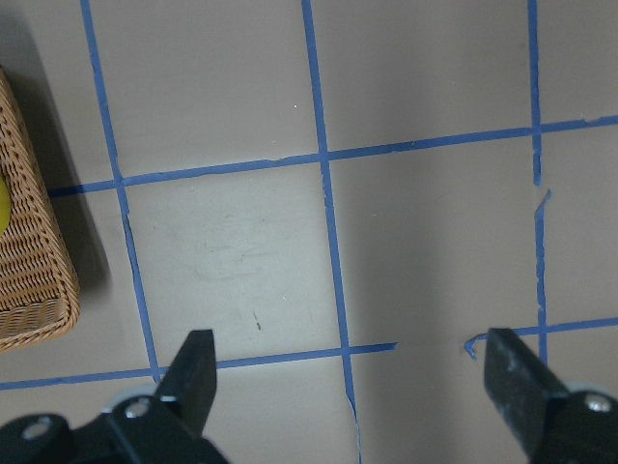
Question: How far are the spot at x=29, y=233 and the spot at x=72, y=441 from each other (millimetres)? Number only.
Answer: 505

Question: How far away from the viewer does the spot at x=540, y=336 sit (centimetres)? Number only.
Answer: 54.5

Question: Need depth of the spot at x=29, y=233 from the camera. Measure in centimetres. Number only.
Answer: 51.5

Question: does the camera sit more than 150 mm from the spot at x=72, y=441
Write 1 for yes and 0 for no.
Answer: 0

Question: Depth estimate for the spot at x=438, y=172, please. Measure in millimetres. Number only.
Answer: 512

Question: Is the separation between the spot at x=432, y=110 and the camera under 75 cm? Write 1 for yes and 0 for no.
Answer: 1

